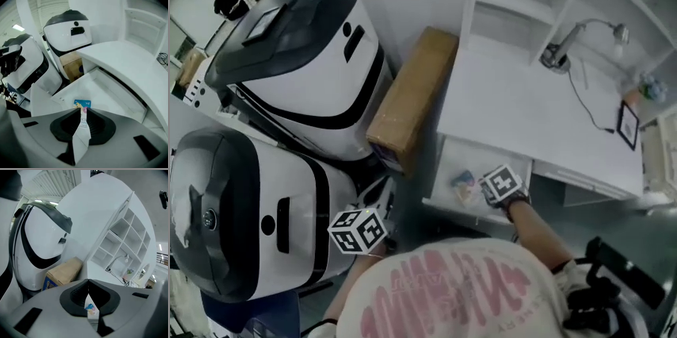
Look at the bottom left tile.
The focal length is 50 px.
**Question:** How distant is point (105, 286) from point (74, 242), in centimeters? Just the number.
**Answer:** 85.4

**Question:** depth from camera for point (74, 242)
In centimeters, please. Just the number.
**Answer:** 85.5

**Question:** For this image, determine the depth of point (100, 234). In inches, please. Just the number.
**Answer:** 30.6

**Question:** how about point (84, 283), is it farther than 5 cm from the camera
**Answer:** yes

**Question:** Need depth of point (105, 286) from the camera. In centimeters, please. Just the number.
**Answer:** 7.0

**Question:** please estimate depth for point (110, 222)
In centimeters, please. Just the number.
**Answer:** 55.9

